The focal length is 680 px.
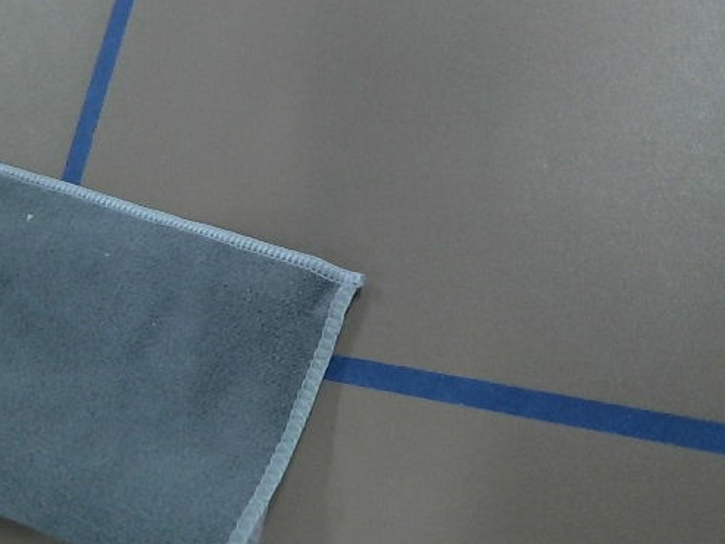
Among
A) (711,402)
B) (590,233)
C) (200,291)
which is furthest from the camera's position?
(200,291)

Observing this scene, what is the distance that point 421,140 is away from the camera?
0.892 feet

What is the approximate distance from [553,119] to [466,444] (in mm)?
128

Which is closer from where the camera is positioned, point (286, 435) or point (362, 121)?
point (286, 435)

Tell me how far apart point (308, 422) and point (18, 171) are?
0.18 meters

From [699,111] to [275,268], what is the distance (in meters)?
0.17

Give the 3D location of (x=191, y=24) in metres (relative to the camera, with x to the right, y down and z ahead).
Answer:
(-0.079, -0.115, 0.312)

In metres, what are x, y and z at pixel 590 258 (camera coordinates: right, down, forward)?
(0.083, -0.005, 0.246)

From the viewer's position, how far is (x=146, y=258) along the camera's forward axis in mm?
288

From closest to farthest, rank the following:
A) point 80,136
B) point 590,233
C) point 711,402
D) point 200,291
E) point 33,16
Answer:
point 711,402, point 590,233, point 200,291, point 80,136, point 33,16

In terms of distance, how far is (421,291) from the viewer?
0.26 meters

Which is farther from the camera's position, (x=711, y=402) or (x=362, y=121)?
(x=362, y=121)

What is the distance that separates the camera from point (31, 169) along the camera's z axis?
0.31 meters

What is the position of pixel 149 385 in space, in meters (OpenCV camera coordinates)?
(-0.084, 0.045, 0.273)

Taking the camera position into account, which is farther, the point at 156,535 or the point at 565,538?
the point at 156,535

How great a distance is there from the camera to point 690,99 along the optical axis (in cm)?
25.0

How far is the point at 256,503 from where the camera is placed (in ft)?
0.82

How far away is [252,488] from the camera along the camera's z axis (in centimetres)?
25.1

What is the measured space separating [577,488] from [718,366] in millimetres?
63

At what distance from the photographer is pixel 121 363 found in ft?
0.91

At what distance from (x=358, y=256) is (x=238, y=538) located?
4.37 inches

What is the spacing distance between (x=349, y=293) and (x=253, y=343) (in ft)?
0.14

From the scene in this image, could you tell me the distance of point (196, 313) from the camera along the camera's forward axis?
276 mm
